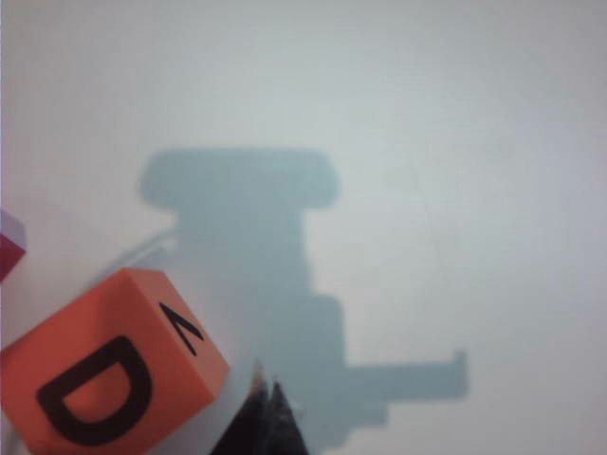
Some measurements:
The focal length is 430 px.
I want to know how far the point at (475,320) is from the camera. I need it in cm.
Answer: 20.2cm
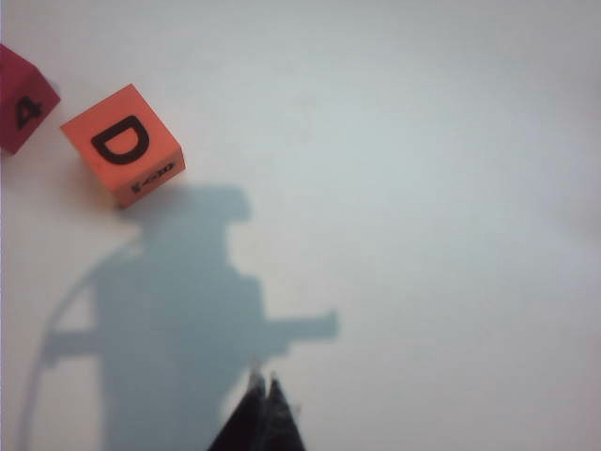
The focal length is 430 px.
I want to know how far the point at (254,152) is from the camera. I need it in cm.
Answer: 34.0cm
